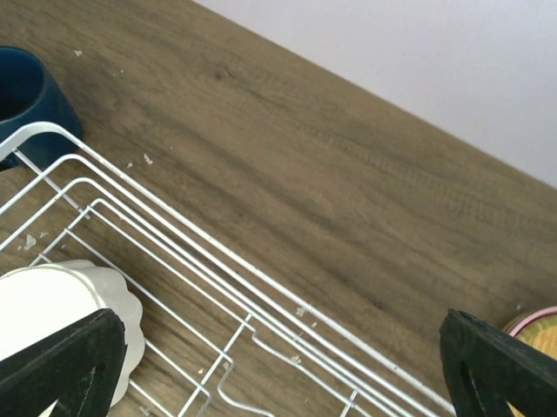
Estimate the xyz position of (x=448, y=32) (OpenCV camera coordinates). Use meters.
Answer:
(0.172, -0.176, 0.336)

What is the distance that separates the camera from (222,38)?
1.500ft

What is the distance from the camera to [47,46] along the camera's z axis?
1.397 ft

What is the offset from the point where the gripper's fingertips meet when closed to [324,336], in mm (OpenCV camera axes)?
(44, 88, 227)

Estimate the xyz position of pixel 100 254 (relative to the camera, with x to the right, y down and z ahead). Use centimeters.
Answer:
(-17.3, 4.5, 33.2)

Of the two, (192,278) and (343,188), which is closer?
(192,278)

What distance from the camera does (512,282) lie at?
0.360 metres

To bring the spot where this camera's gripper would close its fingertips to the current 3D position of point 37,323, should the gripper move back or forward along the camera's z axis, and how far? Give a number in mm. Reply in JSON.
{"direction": "forward", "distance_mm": 150}

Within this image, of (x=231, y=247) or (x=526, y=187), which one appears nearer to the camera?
(x=231, y=247)

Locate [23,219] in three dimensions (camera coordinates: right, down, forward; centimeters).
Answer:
(-25.5, 1.1, 33.9)

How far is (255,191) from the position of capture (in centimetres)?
37.4

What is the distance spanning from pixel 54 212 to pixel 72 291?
0.130 meters

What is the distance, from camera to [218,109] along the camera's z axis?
411 mm

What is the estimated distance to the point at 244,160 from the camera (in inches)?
15.27

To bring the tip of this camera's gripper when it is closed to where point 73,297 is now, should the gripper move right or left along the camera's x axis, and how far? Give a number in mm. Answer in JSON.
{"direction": "left", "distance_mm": 155}

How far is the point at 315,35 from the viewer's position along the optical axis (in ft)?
1.384

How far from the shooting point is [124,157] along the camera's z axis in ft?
1.232

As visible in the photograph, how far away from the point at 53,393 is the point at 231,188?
0.311 m

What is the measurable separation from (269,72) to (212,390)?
0.371m

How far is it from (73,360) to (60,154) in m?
0.349

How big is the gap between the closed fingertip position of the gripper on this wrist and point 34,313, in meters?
0.240

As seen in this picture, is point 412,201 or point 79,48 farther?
point 79,48

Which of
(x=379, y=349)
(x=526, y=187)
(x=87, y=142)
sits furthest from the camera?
(x=526, y=187)

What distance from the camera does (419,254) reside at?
0.363m

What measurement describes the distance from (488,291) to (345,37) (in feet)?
1.073

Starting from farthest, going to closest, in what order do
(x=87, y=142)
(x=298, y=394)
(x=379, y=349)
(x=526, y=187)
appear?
(x=526, y=187), (x=87, y=142), (x=379, y=349), (x=298, y=394)

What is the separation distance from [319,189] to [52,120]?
0.276 meters
